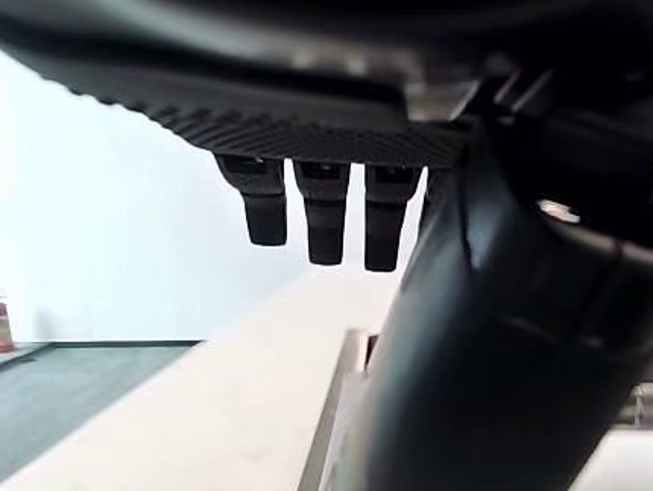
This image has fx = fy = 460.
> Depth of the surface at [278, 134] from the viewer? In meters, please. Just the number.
0.081
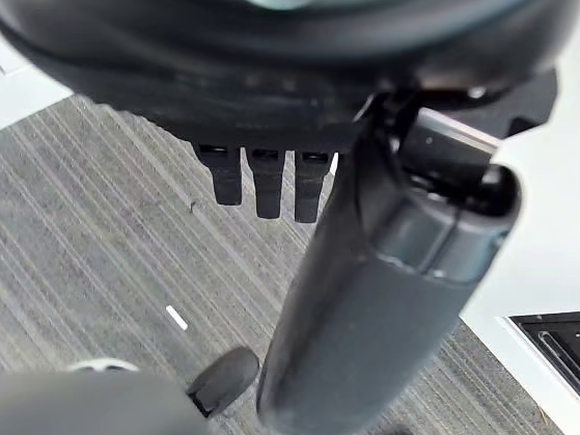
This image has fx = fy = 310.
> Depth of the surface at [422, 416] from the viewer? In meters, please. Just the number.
0.562
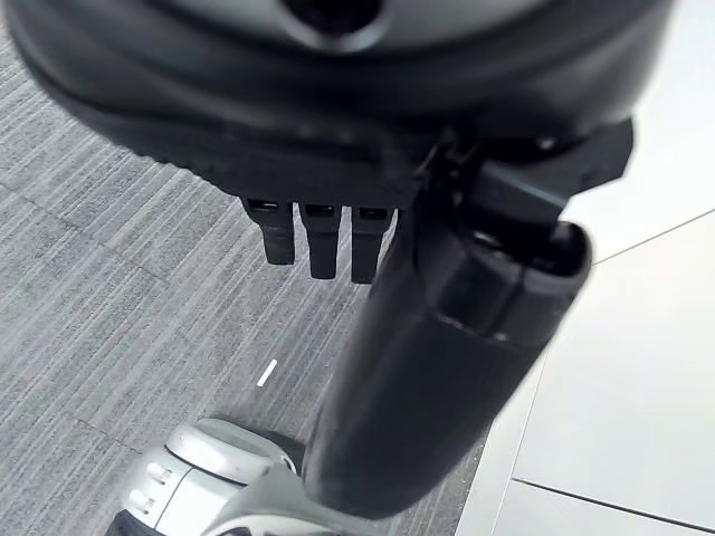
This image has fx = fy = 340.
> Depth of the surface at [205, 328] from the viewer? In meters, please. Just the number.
0.597
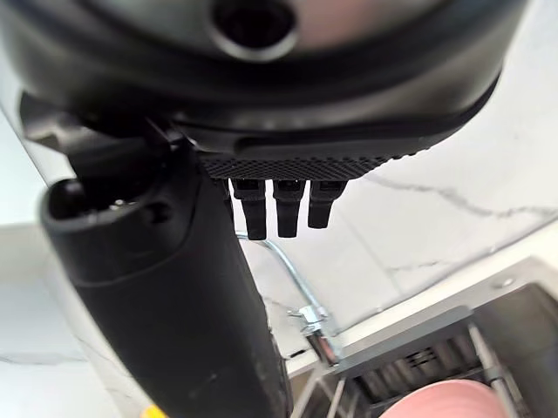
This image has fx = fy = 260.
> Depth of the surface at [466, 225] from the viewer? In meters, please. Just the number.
0.412
